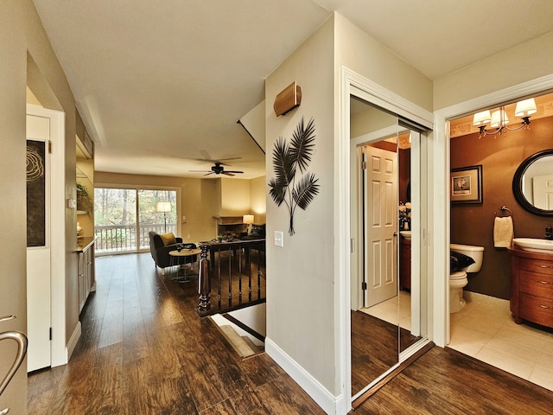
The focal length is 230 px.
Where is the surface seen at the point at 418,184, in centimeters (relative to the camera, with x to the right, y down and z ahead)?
(141, -23, 233)

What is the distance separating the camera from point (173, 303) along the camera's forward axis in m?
3.44

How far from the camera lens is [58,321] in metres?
2.02

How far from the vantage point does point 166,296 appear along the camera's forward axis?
12.2 ft

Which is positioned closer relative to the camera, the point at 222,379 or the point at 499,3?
the point at 499,3

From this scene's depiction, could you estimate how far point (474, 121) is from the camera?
107 inches

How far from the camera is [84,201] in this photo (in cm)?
378

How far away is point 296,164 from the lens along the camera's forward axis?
5.85 ft

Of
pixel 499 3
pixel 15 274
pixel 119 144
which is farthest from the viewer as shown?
pixel 119 144

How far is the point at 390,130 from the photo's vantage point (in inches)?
77.5

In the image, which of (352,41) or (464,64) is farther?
(464,64)

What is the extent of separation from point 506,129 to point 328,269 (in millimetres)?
3431

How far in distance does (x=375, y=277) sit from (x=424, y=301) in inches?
29.5

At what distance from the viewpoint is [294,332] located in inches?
72.2

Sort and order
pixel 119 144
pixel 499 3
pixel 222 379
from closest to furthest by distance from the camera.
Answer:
pixel 499 3 → pixel 222 379 → pixel 119 144

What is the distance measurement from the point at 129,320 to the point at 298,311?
236 centimetres

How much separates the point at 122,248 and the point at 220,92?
22.6 feet

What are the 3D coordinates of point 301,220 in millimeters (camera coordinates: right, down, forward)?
(182, 93, 1740)

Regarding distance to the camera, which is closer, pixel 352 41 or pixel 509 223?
pixel 352 41

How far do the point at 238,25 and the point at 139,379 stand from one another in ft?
8.92

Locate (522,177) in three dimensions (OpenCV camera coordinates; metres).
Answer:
(3.09, -0.37, 2.95)

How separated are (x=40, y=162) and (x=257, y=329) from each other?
3.28 m

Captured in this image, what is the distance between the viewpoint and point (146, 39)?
5.48ft
